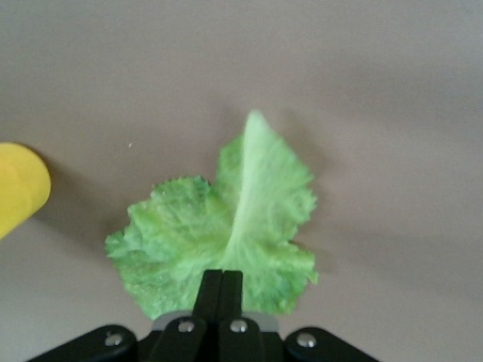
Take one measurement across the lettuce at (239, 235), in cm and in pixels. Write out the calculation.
Actual span ≈ 12.5 cm
Opposite edges: (143, 311), (309, 181)
Apparent span = √((309 − 143)² + (311 − 181)²) = 211 px
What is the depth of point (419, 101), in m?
0.20
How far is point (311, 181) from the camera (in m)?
0.23
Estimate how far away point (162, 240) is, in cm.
22.8
